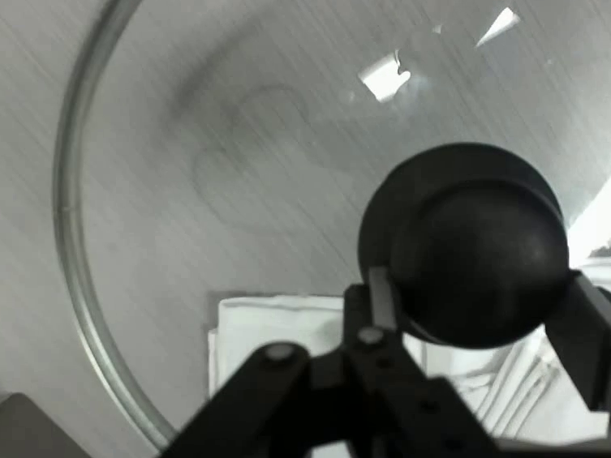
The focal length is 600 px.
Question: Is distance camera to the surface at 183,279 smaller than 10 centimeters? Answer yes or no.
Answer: No.

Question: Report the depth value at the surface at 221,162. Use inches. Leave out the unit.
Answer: 12.0

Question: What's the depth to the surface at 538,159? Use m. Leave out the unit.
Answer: 0.286

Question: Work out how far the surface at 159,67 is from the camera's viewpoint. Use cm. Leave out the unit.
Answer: 29.4

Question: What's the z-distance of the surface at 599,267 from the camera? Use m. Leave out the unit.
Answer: 0.289

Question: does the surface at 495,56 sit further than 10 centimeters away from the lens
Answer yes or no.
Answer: Yes.

